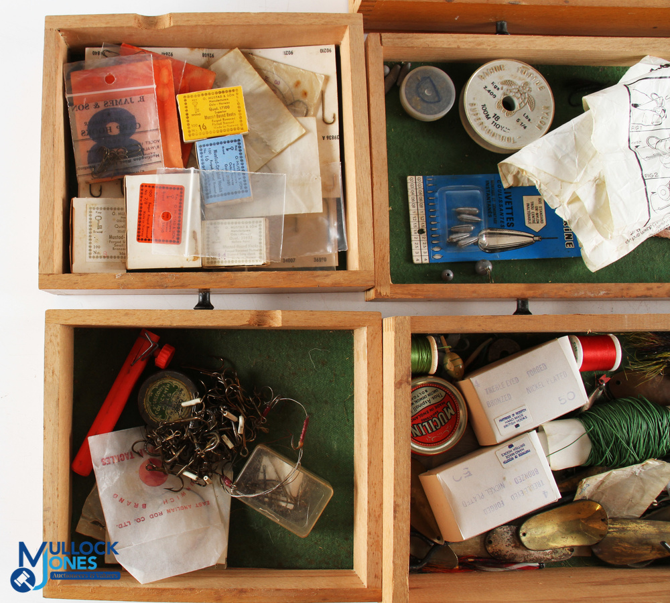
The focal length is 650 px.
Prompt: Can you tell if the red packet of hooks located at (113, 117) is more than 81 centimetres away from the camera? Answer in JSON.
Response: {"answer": false}

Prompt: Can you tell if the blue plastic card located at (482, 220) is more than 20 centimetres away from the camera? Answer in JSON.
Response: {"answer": true}

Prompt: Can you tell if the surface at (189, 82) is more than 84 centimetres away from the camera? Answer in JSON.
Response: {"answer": false}

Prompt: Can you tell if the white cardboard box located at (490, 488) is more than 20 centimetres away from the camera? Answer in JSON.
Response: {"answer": true}

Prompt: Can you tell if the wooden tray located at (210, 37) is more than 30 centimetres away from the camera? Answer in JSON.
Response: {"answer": true}

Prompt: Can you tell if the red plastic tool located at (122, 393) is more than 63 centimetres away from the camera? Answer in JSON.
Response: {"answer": false}

